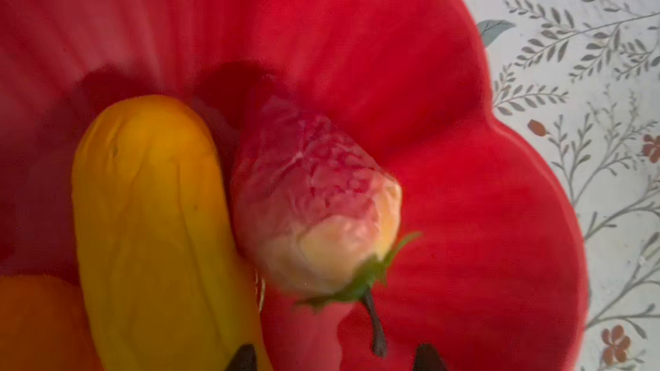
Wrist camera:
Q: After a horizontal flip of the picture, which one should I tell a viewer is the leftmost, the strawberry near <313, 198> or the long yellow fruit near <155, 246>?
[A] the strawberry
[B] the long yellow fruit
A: [A]
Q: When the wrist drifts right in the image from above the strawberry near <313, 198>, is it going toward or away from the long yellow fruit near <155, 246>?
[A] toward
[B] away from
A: [B]
